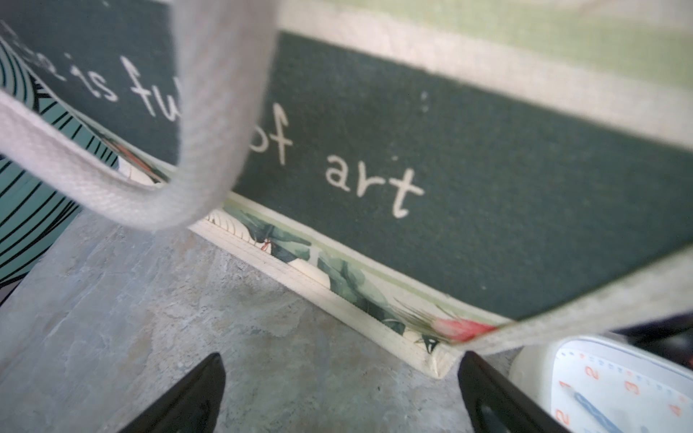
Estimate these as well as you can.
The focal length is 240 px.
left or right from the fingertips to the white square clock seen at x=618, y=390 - Right
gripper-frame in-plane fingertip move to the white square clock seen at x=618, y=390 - Right: 13.7 centimetres / down: 3.5 centimetres
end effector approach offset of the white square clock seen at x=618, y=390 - 0.9 centimetres
